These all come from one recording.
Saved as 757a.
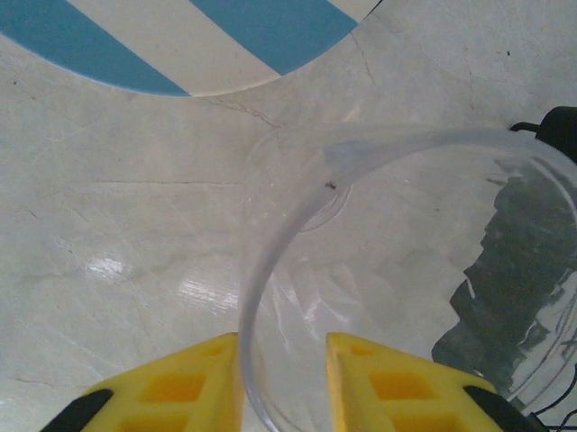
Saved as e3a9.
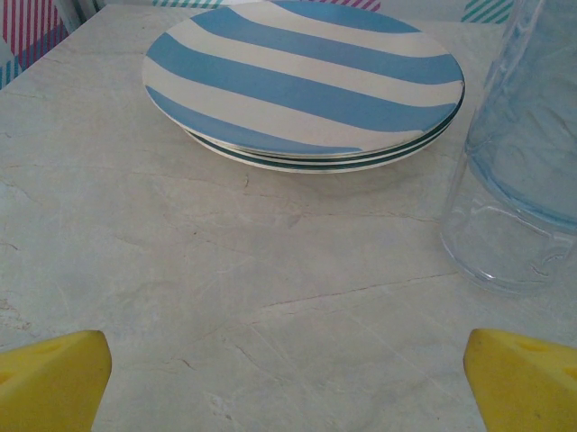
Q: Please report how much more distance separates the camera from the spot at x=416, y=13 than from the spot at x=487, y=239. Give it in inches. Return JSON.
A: {"result_in": 8.7}
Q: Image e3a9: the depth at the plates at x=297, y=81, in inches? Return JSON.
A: {"result_in": 8.8}
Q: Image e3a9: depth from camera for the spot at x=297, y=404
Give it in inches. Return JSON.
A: {"result_in": 5.3}
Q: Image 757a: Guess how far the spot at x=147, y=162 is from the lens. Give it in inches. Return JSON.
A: {"result_in": 7.5}
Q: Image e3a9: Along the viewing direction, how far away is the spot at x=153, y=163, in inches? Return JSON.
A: {"result_in": 8.9}
